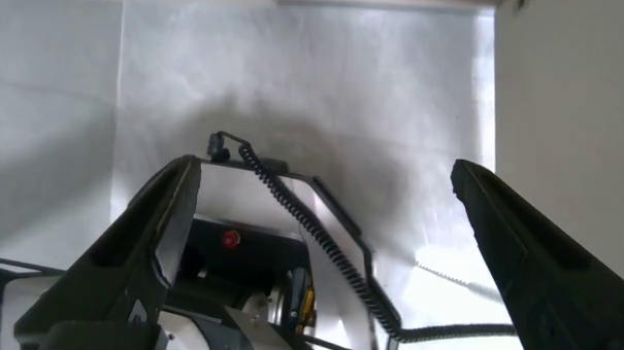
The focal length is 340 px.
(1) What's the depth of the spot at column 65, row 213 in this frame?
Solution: Approx. 0.775m.
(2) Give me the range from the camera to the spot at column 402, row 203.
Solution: Approx. 0.742m.
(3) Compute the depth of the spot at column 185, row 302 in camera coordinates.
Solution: Approx. 0.389m.
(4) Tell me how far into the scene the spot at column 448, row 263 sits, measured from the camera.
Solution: Approx. 0.738m.
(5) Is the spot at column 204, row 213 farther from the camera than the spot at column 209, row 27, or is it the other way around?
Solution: The spot at column 209, row 27.
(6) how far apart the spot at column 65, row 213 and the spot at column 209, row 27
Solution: Approx. 0.556m.
